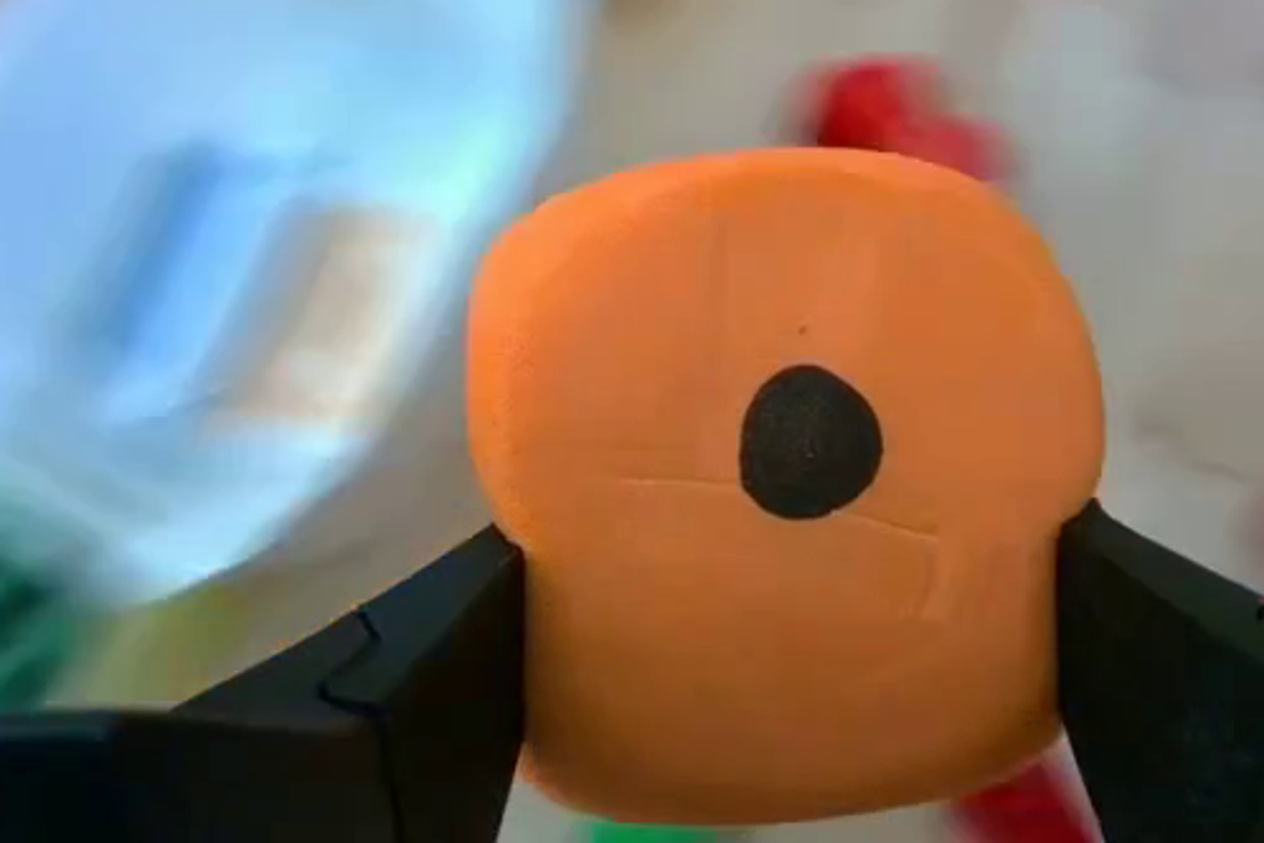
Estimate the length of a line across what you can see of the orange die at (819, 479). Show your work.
Actual size ~ 6.7 cm
Edges: (498, 516), (1101, 447)
Apparent size = sqrt((1101 - 498)**2 + (516 - 447)**2) = 607 px
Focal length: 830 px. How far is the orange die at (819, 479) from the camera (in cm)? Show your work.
Distance from the camera = focal length * actual size / apparent size = 830 * 6.7 / 607 = 9.2 cm
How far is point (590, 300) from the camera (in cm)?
8.8
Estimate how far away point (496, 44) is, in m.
0.278
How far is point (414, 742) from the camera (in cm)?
6.5
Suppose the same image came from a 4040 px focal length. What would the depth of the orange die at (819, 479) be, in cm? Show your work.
Distance from the camera = focal length * actual size / apparent size = 4040 * 6.7 / 607 = 44.6 cm
